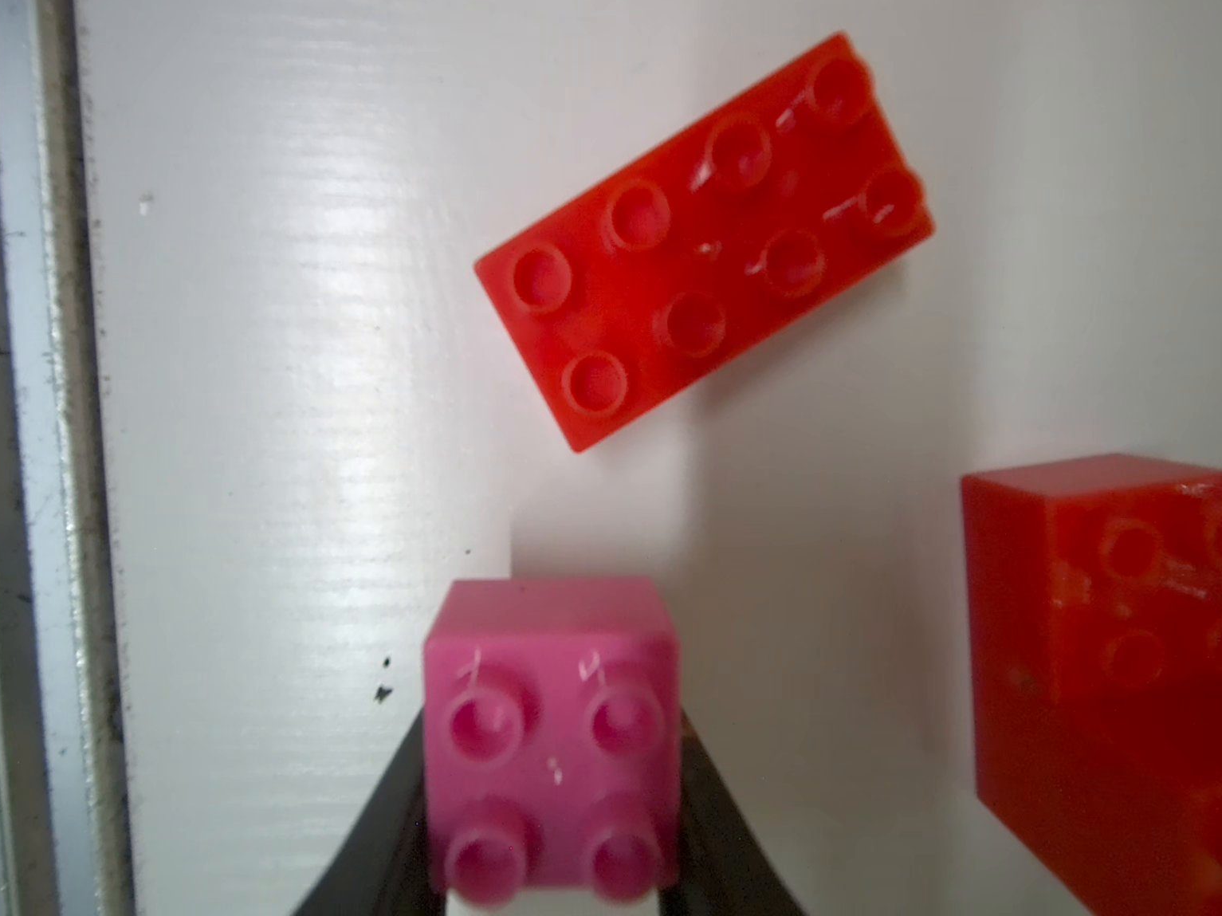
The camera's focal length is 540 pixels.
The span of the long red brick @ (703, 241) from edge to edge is 3.1 cm.
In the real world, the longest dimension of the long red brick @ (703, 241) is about 6.2 cm.
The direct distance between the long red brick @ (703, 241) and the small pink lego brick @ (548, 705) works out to 6.4 cm.
